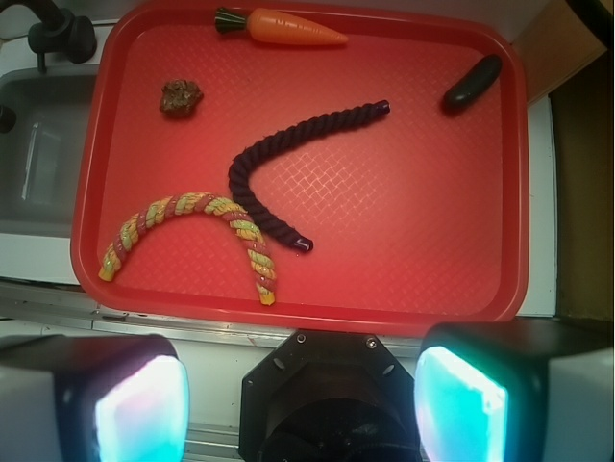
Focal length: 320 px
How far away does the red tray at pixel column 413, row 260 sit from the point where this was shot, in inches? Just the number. 11.1
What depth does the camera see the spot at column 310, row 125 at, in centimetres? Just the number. 28.6
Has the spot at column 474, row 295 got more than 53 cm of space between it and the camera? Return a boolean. false
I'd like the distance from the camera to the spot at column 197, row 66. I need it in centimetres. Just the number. 30.6
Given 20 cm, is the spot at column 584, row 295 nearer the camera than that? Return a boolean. false
